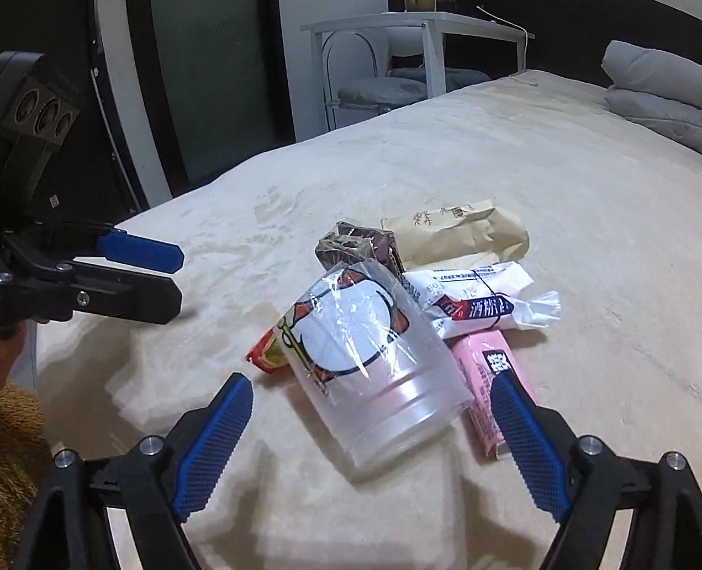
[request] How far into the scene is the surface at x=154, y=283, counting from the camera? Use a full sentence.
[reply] The surface at x=154, y=283 is at a depth of 0.114 m.
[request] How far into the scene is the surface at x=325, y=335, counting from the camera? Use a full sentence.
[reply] The surface at x=325, y=335 is at a depth of 0.129 m.
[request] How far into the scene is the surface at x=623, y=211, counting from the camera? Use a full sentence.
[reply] The surface at x=623, y=211 is at a depth of 0.280 m.
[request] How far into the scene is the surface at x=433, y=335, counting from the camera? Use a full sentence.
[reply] The surface at x=433, y=335 is at a depth of 0.132 m.
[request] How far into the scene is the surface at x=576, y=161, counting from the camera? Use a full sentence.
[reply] The surface at x=576, y=161 is at a depth of 0.382 m.
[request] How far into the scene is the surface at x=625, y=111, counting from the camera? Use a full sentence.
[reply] The surface at x=625, y=111 is at a depth of 0.688 m.
